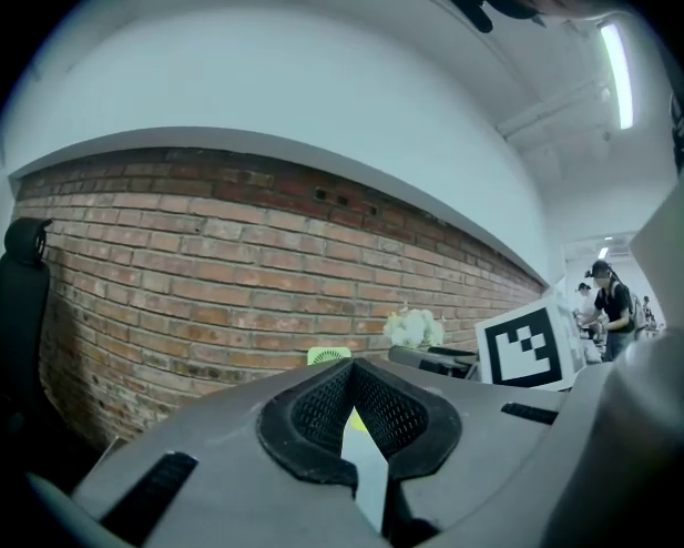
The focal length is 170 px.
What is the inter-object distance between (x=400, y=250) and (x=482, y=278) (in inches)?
25.65

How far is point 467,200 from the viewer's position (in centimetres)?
56.3

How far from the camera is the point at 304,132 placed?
0.355 m

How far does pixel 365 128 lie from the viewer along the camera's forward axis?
413 mm

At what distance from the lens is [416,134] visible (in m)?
0.485

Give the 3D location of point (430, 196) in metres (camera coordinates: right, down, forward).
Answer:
(0.297, -0.263, 0.497)

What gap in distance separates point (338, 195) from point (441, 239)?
0.503 m

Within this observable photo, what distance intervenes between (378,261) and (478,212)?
525 millimetres

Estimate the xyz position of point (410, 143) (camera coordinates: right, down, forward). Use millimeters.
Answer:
(233, -454, 470)

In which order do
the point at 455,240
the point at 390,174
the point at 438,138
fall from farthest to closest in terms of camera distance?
the point at 455,240 > the point at 438,138 > the point at 390,174

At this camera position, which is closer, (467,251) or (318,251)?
(318,251)

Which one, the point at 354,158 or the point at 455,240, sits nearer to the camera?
the point at 354,158

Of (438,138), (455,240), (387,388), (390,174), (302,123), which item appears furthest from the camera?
(455,240)

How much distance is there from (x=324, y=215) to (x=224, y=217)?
29.7 cm

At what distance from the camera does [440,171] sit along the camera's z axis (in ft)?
1.683

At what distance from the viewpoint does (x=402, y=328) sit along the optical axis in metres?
0.391

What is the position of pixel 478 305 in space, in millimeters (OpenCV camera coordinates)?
(774, 179, 783)

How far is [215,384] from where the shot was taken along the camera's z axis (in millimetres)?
374

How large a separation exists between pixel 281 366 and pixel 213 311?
0.814ft

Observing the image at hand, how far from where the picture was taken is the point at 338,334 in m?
0.510

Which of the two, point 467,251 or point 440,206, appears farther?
point 467,251

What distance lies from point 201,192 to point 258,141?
22.9cm

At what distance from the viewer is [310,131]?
36.1 cm
